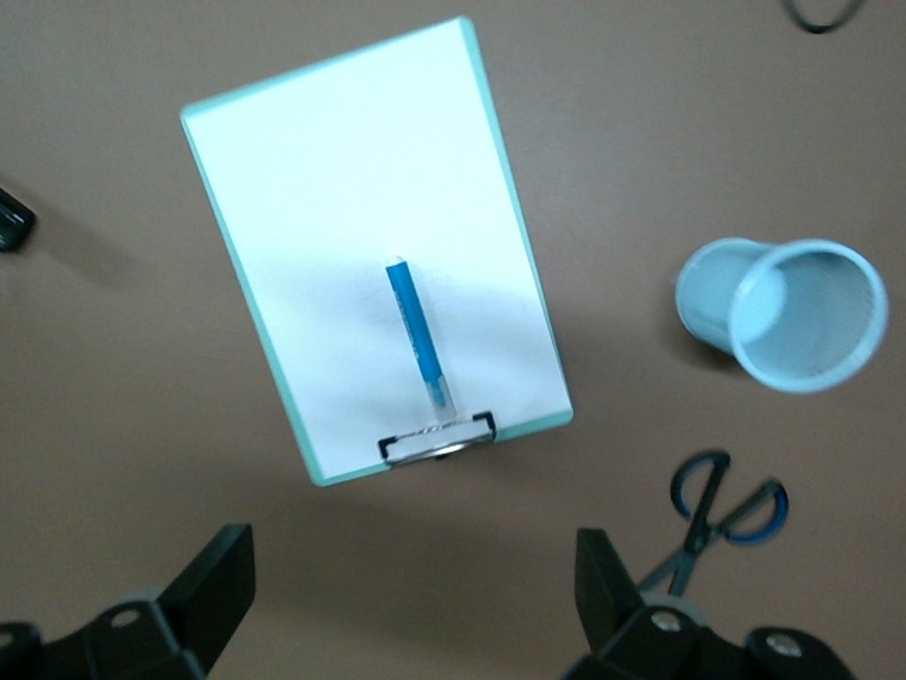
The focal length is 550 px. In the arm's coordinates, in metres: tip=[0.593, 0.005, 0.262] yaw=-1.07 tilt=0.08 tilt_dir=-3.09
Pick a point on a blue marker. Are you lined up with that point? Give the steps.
Blue marker: pixel (398, 269)
Where the gripper would land: (450, 355)
Error right in the picture: about -0.036 m
Error up in the picture: about 0.068 m
Picture right, in the arm's axes = (cos(yaw), sin(yaw)) = (cos(-1.07), sin(-1.07)) = (0.480, -0.877)
Picture up, in the arm's axes = (-sin(yaw), cos(yaw)) = (0.877, 0.480)
Move = error right * picture right + error up * picture up = -0.036 * (0.480, -0.877) + 0.068 * (0.877, 0.480) = (0.042, 0.064) m
Goal = tip + move = (0.593, 0.005) + (0.042, 0.064) = (0.635, 0.069) m
Length of the move = sqrt(0.042^2 + 0.064^2) = 0.077 m
Lined up (within 0.02 m)? 0.077 >= 0.02, so no
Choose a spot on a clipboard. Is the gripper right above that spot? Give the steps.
Clipboard: pixel (350, 162)
Where the gripper would land: (450, 355)
Error right in the picture: about -0.071 m
Error up in the picture: about 0.147 m
Picture right, in the arm's axes = (cos(yaw), sin(yaw)) = (cos(-1.07), sin(-1.07)) = (0.480, -0.877)
Picture up, in the arm's axes = (-sin(yaw), cos(yaw)) = (0.877, 0.480)
Move = error right * picture right + error up * picture up = -0.071 * (0.480, -0.877) + 0.147 * (0.877, 0.480) = (0.095, 0.133) m
Goal = tip + move = (0.593, 0.005) + (0.095, 0.133) = (0.688, 0.138) m
Length of the move = sqrt(0.095^2 + 0.133^2) = 0.163 m
Lined up (within 0.02 m)? 0.163 >= 0.02, so no
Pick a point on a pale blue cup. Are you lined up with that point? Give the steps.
Pale blue cup: pixel (797, 308)
Where the gripper would land: (450, 355)
Error right in the picture: about 0.248 m
Error up in the picture: about 0.039 m
Picture right, in the arm's axes = (cos(yaw), sin(yaw)) = (cos(-1.07), sin(-1.07)) = (0.480, -0.877)
Picture up, in the arm's axes = (-sin(yaw), cos(yaw)) = (0.877, 0.480)
Move = error right * picture right + error up * picture up = 0.248 * (0.480, -0.877) + 0.039 * (0.877, 0.480) = (0.153, -0.199) m
Goal = tip + move = (0.593, 0.005) + (0.153, -0.199) = (0.746, -0.194) m
Length of the move = sqrt(0.153^2 + (-0.199)^2) = 0.251 m
Lined up (within 0.02 m)? 0.251 >= 0.02, so no
